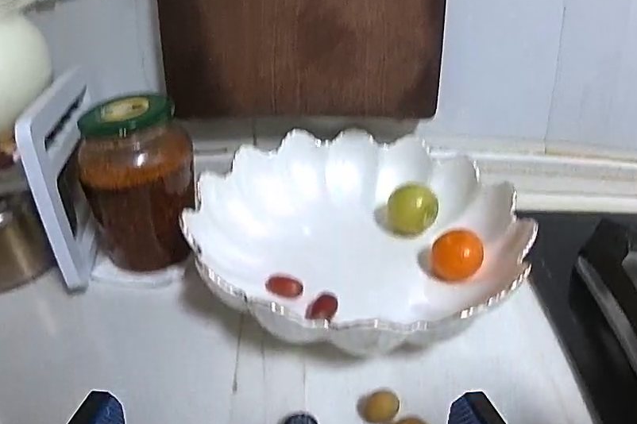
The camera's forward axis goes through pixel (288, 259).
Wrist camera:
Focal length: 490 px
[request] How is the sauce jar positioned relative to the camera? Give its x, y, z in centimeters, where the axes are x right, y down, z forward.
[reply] -11.9, -8.7, 36.5
